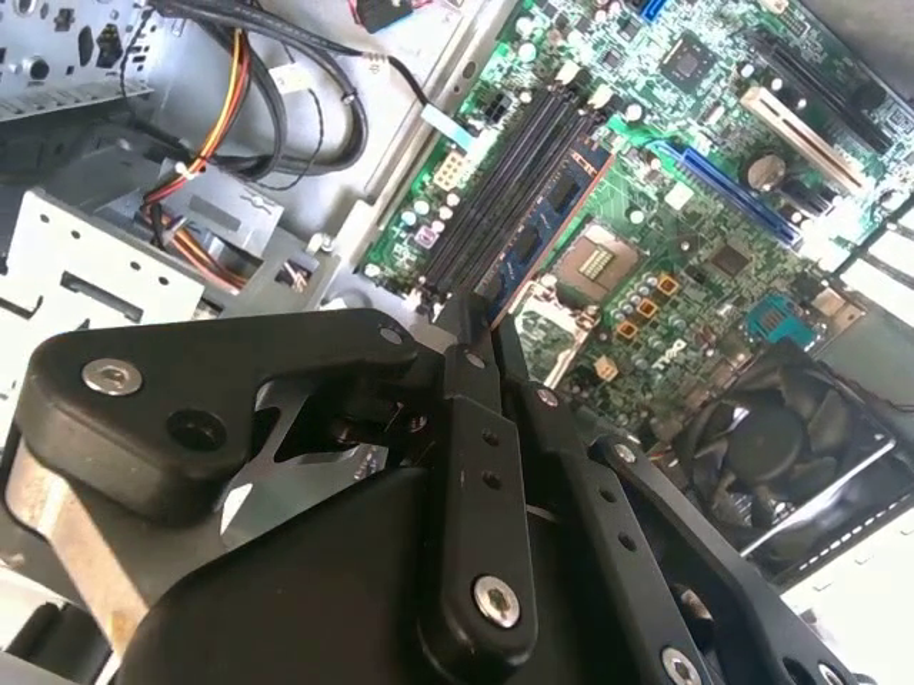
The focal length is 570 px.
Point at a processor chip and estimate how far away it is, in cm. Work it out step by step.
Position in the image: (690, 60)
Edges: (671, 50), (706, 76)
Span in the image = √((706 − 671)² + (76 − 50)²) = 44 px
Real span ≈ 2.4 cm
Distance from the camera = focal length × real span ÷ span in the image = 570 × 2.4 ÷ 44 = 31.1 cm
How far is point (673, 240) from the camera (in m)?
0.337
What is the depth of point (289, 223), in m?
0.349
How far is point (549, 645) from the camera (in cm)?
6.7
